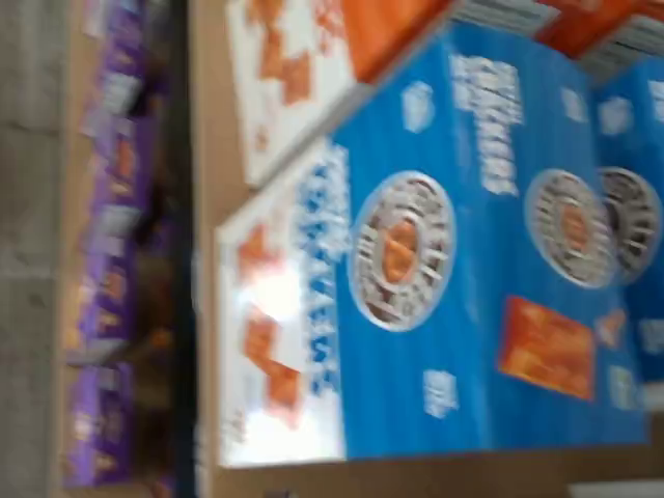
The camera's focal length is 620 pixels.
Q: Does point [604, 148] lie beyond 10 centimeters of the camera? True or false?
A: True
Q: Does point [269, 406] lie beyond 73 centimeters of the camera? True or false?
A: False
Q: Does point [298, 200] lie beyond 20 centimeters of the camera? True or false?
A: True
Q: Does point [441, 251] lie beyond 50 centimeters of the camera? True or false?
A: False
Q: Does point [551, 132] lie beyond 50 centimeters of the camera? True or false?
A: False
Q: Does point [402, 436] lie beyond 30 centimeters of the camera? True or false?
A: False
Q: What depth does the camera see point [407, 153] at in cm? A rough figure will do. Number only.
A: 23
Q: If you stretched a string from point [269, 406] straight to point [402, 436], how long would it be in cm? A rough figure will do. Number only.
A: 11
